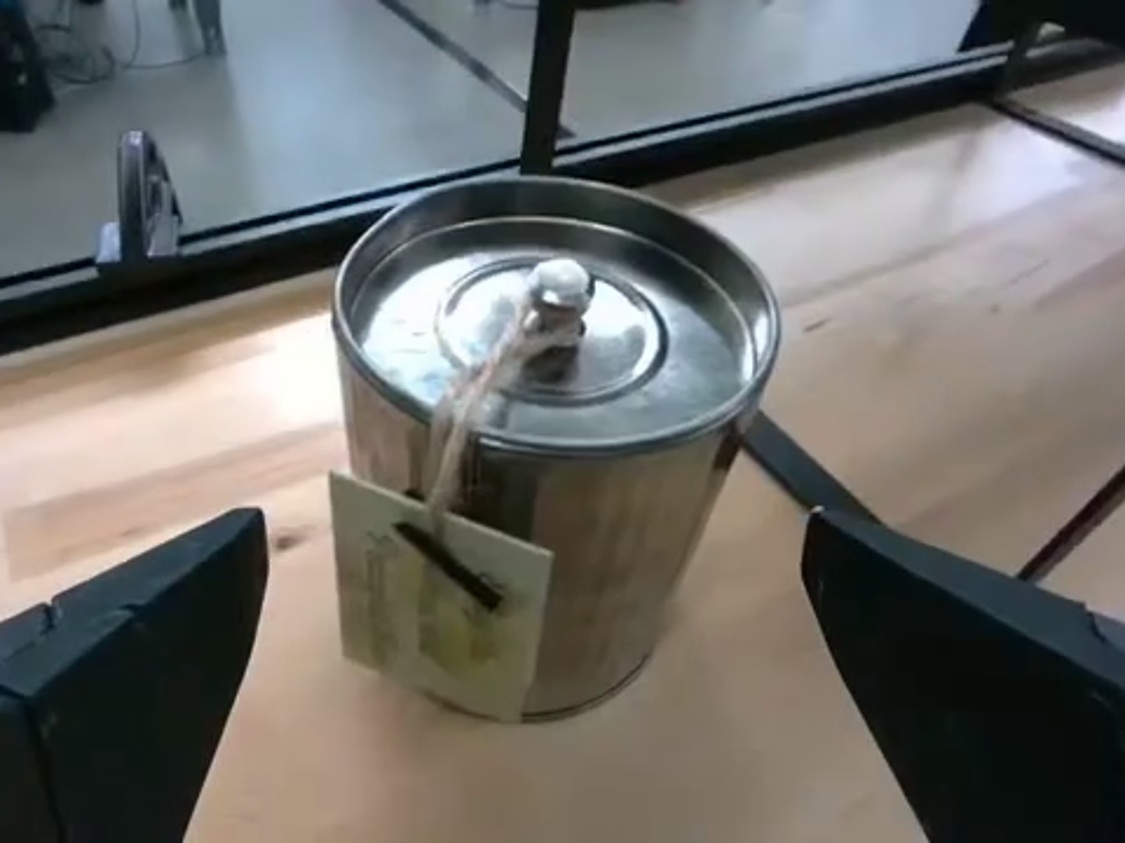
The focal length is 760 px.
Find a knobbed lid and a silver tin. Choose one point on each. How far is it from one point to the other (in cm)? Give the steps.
Knobbed lid: at (676, 378), depth ≈ 12.1 cm
Silver tin: at (601, 455), depth ≈ 10.9 cm
Offset in the image plane ≈ 1.8 cm
Depth offset = 12.1 - 10.9 = 1.2 cm
Straight-line distance = √(offset in the image plane² + depth offset²) = √(1.8² + 1.2²) = 2.2 cm
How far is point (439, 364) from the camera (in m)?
0.12
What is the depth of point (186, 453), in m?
0.22
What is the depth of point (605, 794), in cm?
15.7
